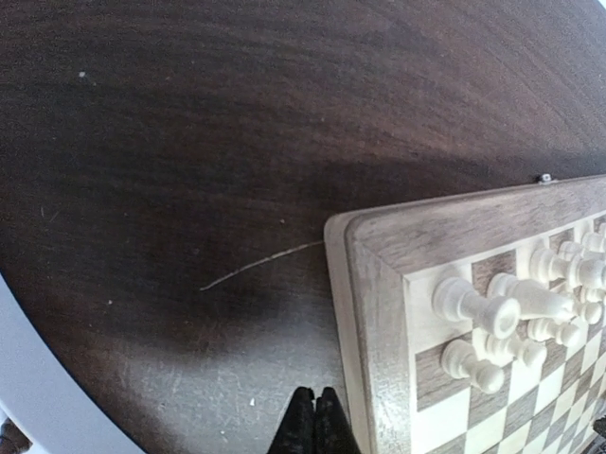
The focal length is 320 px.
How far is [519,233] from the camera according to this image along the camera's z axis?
12.4 cm

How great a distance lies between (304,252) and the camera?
0.406 feet

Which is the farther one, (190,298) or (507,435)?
(507,435)

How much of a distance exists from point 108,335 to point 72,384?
0.102 feet

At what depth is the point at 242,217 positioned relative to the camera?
0.12 m

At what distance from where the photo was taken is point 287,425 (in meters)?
0.07

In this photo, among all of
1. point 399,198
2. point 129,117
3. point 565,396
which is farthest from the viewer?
point 565,396

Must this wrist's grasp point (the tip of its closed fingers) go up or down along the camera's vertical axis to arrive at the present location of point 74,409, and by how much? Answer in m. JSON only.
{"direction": "down", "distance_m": 0.021}

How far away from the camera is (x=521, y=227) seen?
12.5 cm

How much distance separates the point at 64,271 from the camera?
0.10m

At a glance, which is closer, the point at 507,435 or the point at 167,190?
the point at 167,190

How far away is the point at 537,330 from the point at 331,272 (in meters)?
0.11

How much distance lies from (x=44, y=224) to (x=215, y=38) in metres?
0.10

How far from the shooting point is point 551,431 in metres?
0.16

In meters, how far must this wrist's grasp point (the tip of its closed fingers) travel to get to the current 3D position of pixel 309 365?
0.04

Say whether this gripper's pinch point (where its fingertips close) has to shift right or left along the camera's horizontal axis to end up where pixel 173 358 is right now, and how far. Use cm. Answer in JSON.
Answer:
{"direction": "left", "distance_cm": 5.6}

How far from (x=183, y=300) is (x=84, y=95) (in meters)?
0.09

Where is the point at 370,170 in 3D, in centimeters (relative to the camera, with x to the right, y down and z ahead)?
(2.5, -2.7, 12.9)

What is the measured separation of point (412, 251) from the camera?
10.8cm

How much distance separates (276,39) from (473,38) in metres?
0.12

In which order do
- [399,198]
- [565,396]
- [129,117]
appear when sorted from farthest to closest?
[565,396], [399,198], [129,117]

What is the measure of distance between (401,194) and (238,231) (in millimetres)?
70

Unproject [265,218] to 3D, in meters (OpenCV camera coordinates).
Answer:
(-0.017, -0.007, 0.118)

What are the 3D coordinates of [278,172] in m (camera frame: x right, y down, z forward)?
(-0.012, -0.024, 0.119)

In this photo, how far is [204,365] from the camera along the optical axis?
11.6 centimetres

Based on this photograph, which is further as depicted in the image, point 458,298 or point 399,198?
point 399,198

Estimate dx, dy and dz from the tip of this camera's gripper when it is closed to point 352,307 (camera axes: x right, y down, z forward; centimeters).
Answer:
(1.3, -2.8, 1.5)
